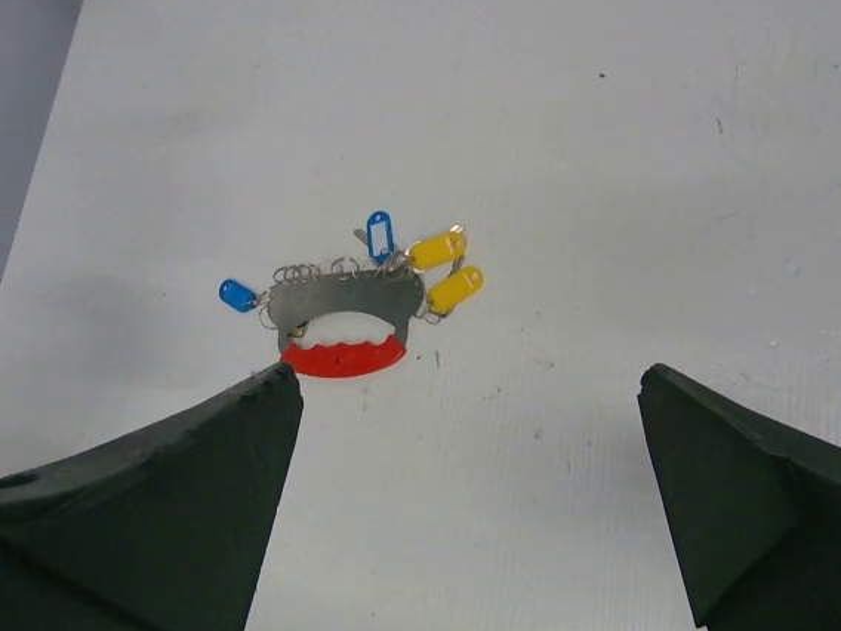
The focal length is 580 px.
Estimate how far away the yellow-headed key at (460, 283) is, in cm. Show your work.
Real span: about 5.1 cm
Endpoints: (428, 308), (480, 269)
Apparent span = sqrt((480 - 428)^2 + (308 - 269)^2) = 65 px
Distance = focal length * real span / apparent span = 580 * 5.1 / 65 = 45.5 cm
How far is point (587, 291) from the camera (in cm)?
41.1
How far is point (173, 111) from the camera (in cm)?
64.2
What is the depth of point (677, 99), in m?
0.416
